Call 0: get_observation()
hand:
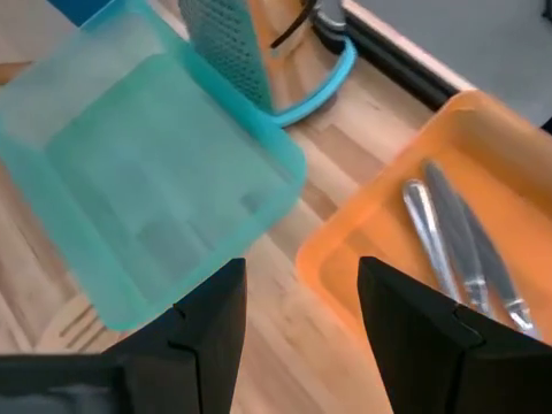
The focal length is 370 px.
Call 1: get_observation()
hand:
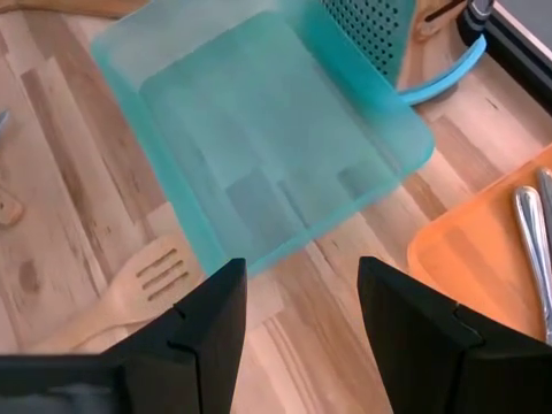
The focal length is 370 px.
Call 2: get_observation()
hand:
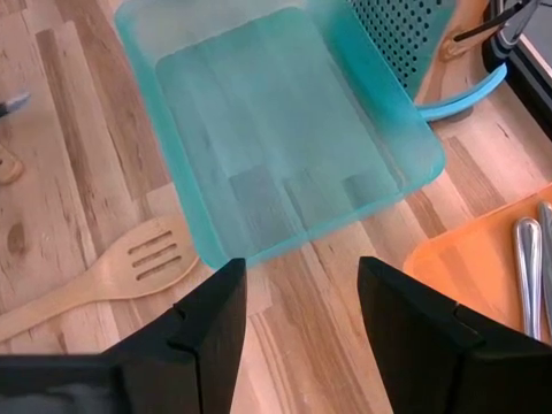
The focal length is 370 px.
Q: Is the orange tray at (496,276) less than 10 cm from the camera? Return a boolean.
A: False
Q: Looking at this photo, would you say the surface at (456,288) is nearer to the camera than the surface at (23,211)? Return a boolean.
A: True
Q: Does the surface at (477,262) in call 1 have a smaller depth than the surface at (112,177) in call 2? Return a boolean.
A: True
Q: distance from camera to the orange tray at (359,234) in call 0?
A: Around 31.4 cm.
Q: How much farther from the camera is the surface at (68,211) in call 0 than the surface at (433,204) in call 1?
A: 4.9 cm.
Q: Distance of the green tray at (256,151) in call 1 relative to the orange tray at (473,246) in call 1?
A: Around 20.3 cm.
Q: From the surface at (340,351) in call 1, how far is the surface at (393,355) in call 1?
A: Around 22.5 cm.
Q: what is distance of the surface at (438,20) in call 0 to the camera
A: Around 139.3 cm.
